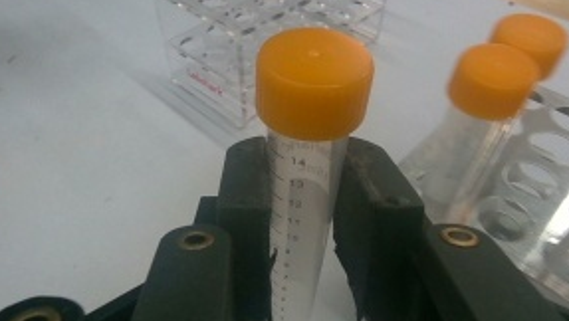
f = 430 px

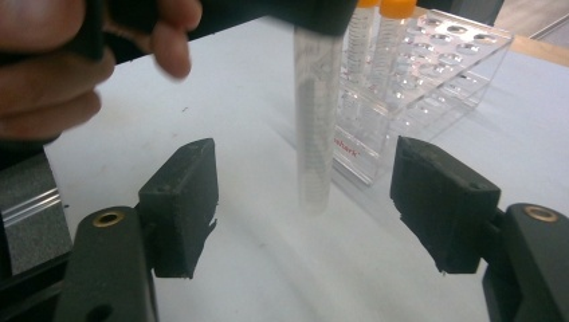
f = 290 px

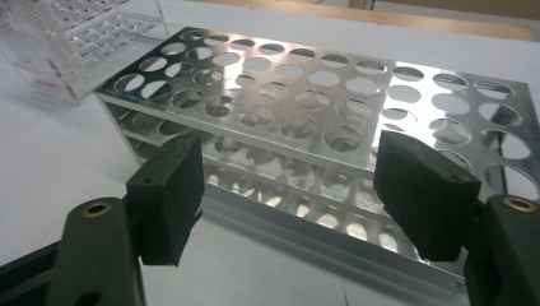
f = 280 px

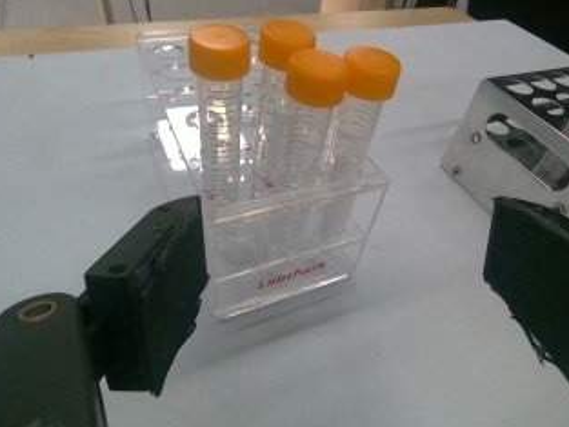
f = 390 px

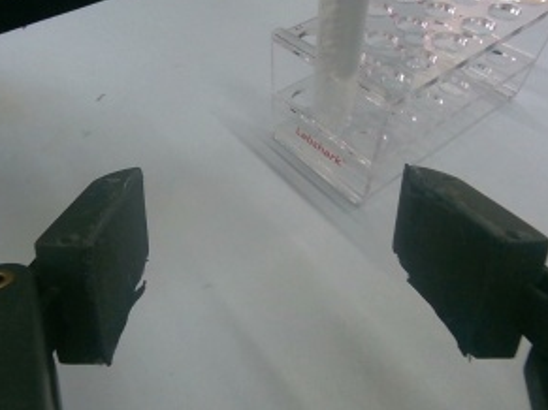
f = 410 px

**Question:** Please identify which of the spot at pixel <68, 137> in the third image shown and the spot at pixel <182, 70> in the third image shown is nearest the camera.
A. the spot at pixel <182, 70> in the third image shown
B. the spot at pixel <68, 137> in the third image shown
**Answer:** A

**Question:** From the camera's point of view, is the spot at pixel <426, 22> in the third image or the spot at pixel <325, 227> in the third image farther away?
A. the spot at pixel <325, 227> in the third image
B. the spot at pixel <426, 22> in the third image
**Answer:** B

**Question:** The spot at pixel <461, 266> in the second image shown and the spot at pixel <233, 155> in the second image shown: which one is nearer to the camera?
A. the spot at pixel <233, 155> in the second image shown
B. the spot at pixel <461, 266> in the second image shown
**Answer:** B

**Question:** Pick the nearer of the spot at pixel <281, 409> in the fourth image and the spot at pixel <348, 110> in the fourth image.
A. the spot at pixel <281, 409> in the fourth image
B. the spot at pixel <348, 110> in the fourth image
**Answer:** B

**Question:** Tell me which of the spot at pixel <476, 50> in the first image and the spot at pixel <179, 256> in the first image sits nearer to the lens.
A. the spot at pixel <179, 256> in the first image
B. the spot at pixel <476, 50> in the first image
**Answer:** A

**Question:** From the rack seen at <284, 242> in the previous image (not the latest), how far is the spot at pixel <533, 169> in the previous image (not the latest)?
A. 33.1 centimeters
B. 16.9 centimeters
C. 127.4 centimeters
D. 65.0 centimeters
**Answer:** B

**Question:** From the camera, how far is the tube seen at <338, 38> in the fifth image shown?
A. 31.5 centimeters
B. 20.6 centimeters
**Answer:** B

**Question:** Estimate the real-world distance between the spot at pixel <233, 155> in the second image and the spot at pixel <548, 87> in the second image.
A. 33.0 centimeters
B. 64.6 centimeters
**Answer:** A

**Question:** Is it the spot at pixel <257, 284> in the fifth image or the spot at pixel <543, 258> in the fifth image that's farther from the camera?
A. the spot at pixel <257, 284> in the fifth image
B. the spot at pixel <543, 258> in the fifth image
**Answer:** A

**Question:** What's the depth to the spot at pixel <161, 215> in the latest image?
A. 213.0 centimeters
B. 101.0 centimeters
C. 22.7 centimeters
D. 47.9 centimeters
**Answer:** C

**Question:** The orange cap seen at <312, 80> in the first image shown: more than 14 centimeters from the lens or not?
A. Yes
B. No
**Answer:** B

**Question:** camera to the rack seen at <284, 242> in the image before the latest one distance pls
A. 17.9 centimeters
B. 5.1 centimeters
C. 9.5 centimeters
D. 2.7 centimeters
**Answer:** A

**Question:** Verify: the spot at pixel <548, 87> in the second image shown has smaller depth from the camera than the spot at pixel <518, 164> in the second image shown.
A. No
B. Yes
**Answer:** A

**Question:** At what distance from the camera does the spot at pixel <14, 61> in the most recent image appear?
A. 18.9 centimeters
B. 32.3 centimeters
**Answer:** B

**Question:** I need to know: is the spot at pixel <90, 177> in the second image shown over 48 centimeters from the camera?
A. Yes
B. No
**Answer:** B

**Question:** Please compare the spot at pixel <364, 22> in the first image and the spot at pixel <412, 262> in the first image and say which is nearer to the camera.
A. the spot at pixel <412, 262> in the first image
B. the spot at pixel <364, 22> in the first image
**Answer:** A

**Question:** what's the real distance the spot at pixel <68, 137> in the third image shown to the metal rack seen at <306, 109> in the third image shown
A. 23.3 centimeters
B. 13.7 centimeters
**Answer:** A

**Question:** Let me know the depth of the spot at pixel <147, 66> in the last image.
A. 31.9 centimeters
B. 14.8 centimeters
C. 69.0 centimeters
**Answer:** A

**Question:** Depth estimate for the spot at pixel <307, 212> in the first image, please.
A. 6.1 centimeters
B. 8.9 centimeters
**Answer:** B

